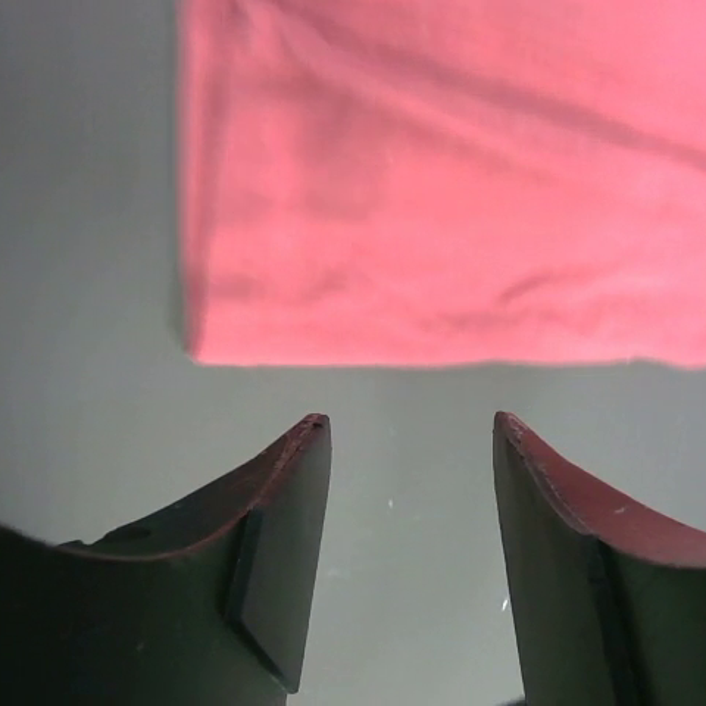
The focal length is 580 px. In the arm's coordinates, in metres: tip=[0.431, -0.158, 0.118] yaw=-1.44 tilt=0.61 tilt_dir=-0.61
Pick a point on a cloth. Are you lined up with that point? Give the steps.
Cloth: at (425, 183)
Going straight down, the gripper lands at: (313, 314)
Error right in the image ≈ 0.049 m
Error up in the image ≈ 0.046 m
Image right, in the arm's axes = (cos(yaw), sin(yaw)) = (cos(-1.44), sin(-1.44)) = (0.130, -0.991)
Image up, in the arm's axes = (-sin(yaw), cos(yaw)) = (0.991, 0.130)
Move = error right × image right + error up × image up = 0.049 × (0.130, -0.991) + 0.046 × (0.991, 0.130) = (0.052, -0.043) m
New position = tip + move = (0.431, -0.158) + (0.052, -0.043) = (0.483, -0.201) m
Distance to move = √(0.052² + (-0.043)²) = 0.067 m
Lined up (within 0.02 m)? 0.067 ≥ 0.02, so no
